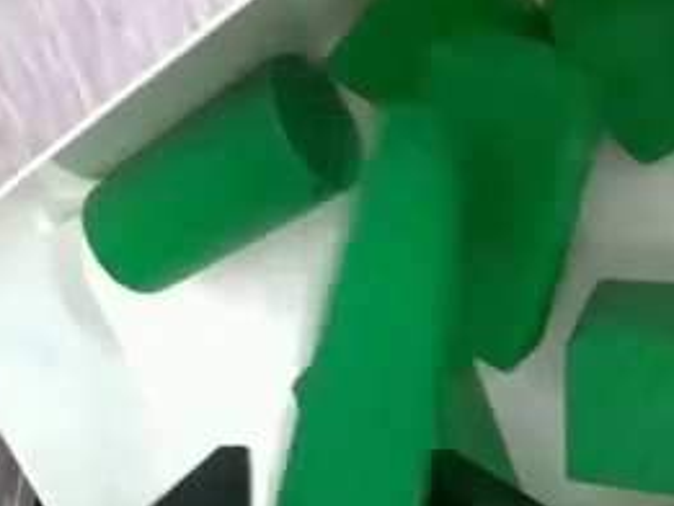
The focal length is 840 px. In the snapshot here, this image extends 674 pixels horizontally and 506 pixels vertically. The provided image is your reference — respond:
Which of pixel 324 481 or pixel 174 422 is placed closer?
pixel 324 481

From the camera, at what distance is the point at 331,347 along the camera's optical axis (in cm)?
9.9

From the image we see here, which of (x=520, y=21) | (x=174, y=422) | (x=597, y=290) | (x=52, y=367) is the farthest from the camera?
(x=174, y=422)

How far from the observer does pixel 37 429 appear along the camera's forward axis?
0.202 m

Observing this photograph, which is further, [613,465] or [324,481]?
[613,465]

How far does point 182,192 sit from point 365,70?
4.7 cm

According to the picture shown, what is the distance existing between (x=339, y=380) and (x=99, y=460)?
13.7cm

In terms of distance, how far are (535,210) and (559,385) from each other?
5.4 cm

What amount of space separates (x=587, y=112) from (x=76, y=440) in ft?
0.478

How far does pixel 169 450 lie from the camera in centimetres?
23.2

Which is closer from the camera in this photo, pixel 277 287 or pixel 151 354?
pixel 277 287

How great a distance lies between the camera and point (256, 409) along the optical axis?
0.229m

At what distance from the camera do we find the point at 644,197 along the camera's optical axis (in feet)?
0.568

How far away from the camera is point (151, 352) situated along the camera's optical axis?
0.244m

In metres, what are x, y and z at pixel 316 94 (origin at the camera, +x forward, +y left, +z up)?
(0.178, 0.005, 0.032)

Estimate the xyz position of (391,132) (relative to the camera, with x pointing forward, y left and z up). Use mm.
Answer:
(115, -7, 16)

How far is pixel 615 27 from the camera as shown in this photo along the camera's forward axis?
148 mm

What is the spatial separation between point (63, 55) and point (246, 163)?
8.4 centimetres

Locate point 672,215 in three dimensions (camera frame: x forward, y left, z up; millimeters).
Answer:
(172, -65, 7)

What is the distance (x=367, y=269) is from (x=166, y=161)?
9.2cm

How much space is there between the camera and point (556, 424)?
0.186m

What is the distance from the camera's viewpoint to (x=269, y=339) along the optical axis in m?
0.221

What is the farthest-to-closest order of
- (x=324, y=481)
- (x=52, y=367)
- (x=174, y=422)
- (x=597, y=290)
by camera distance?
(x=174, y=422), (x=52, y=367), (x=597, y=290), (x=324, y=481)
